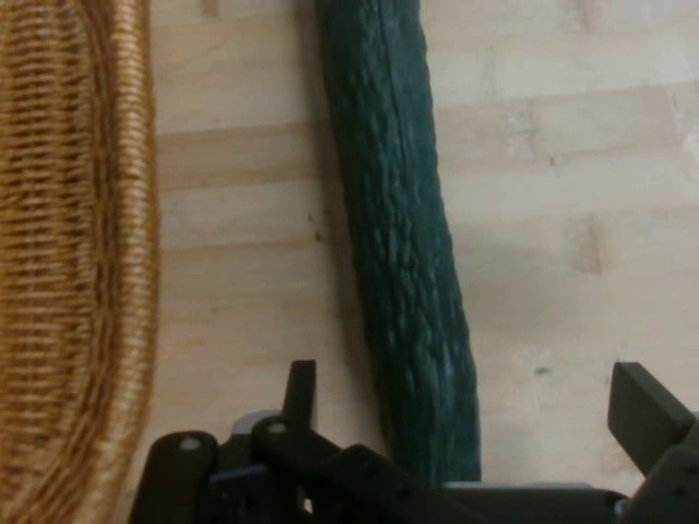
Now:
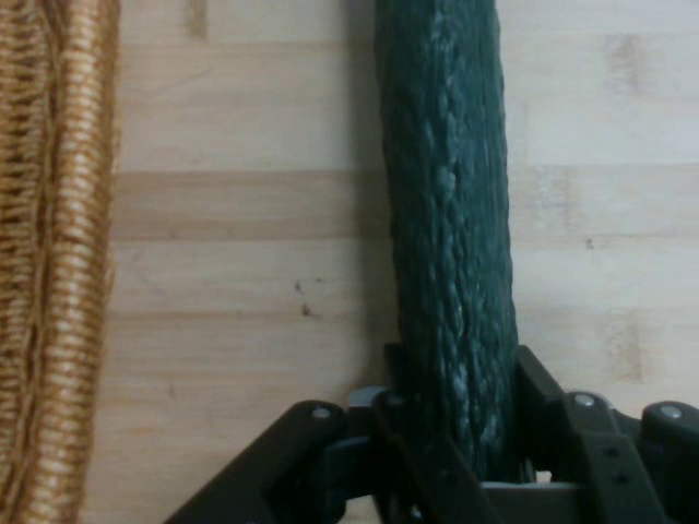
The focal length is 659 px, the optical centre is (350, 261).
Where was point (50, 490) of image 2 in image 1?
[132, 359]
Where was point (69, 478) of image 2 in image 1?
[145, 352]
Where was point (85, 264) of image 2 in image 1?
[144, 195]
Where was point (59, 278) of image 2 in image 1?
[125, 206]
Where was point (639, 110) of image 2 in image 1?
[590, 45]
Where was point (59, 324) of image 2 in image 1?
[129, 240]
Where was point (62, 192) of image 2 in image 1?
[121, 142]
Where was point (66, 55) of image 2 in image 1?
[114, 37]
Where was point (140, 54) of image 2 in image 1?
[164, 34]
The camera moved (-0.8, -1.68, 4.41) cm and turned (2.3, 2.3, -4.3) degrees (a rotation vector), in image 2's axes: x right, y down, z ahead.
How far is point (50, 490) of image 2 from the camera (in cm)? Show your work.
In image 1: (132, 359)
Lens distortion: small
Corrected for the turn = (132, 359) rotated by (-2.3, -2.3, 4.3) degrees = (93, 370)
Shift in y = 370 - 490 = -120 px
Pixels from centre = 370 - 261 = 109 px
Depth = (focal length * move down - pixels from centre * move ahead) / shift = (659 * (-1.68) - 109 * 4.41) / (-120) = (-1107.12 - 480.69) / (-120) = -1587.81 / (-120) = 13.2 cm
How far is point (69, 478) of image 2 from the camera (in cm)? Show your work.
In image 1: (145, 352)
Lens distortion: small
Corrected for the turn = (145, 352) rotated by (-2.3, -2.3, 4.3) degrees = (107, 364)
Shift in y = 364 - 478 = -114 px
Pixels from centre = 364 - 261 = 103 px
Depth = (focal length * move down - pixels from centre * move ahead) / shift = (659 * (-1.68) - 103 * 4.41) / (-114) = (-1107.12 - 454.23) / (-114) = -1561.35 / (-114) = 13.7 cm
